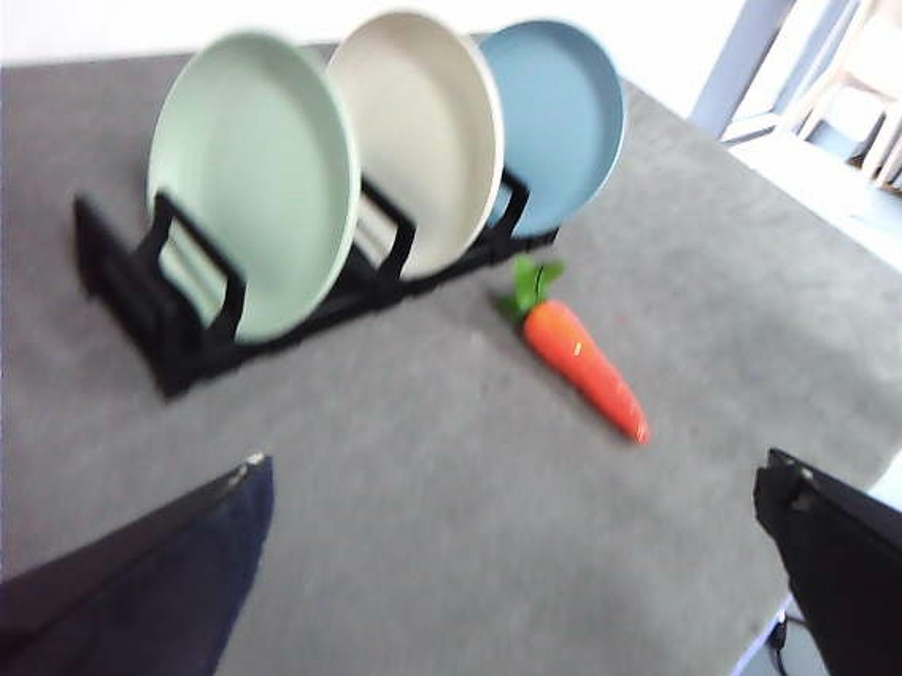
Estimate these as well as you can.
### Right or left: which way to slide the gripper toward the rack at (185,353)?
left

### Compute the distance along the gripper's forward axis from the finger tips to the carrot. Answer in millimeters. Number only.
424

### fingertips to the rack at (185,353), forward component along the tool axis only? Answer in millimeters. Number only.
321

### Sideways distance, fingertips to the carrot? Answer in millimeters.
right: 29

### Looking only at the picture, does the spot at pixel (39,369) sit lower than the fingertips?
no

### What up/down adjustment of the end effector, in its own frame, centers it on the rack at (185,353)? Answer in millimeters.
down: 106

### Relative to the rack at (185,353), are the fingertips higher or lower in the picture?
lower

